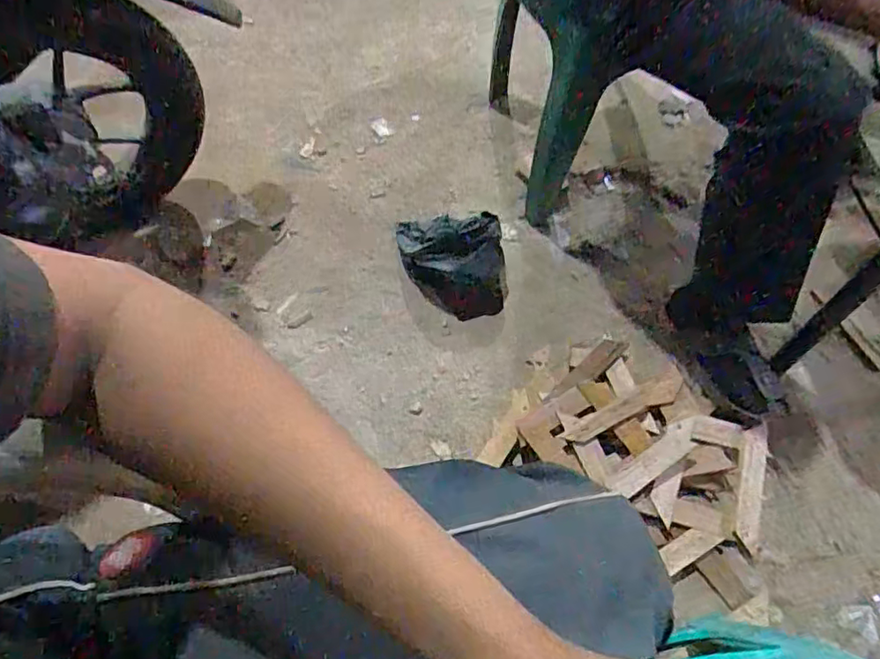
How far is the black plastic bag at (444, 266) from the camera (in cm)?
106.9
